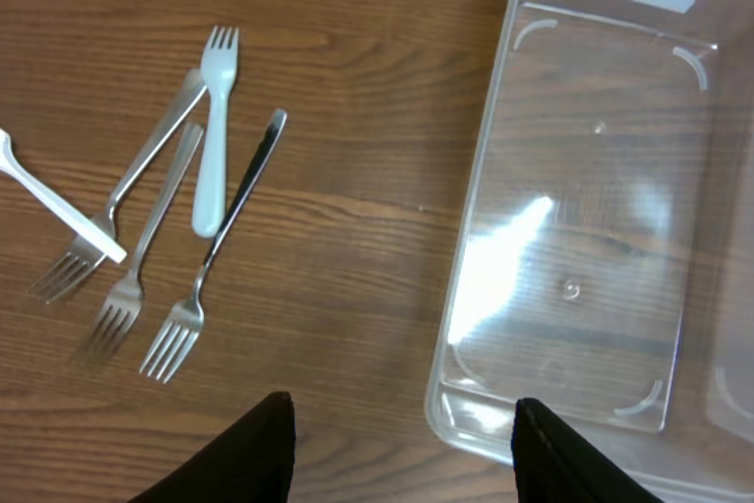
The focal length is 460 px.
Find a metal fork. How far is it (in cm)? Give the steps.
Pixel: (120, 309)
Opposite edges: (95, 359), (202, 133)
Size in pixels = √((202 - 95)² + (359 - 133)²) = 250 px
Physical size ≈ 17.2 cm
Distance from the camera = focal length · physical size / size in pixels = 460 · 17.2 / 250 = 31.6 cm
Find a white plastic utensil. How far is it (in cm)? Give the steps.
Pixel: (219, 50)
Opposite edges: (208, 237), (221, 26)
Size in pixels = √((221 - 208)² + (237 - 26)²) = 211 px
Physical size ≈ 15.9 cm
Distance from the camera = focal length · physical size / size in pixels = 460 · 15.9 / 211 = 34.7 cm
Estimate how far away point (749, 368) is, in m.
0.31
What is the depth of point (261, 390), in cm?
30.3
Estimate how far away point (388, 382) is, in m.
0.31
